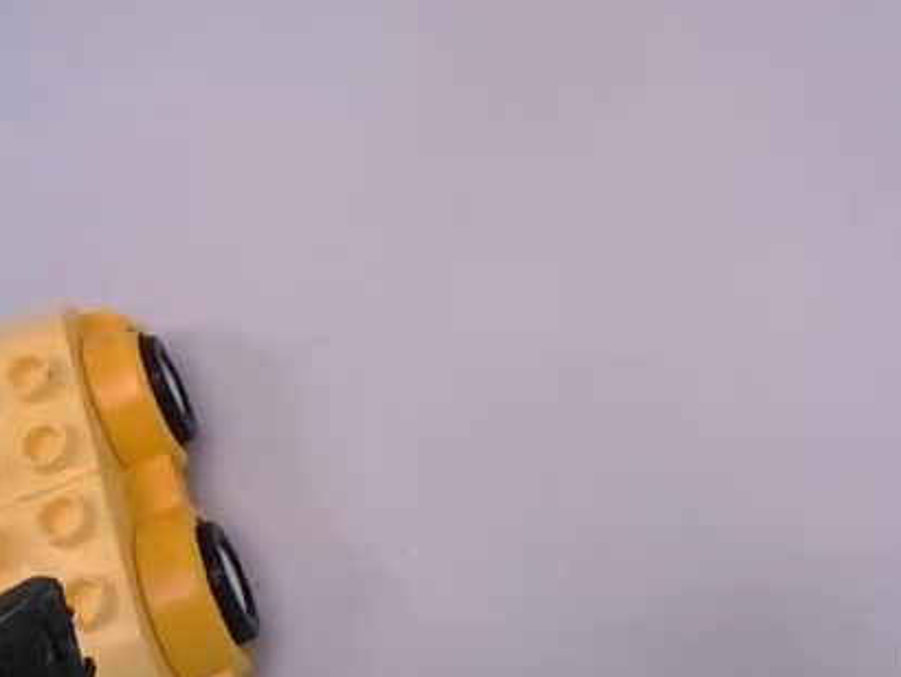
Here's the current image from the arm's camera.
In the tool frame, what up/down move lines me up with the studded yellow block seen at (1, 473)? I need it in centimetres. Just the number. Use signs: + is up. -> -2.9
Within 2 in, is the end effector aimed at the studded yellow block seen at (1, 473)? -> no
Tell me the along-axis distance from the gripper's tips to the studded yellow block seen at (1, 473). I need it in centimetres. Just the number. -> 6.5
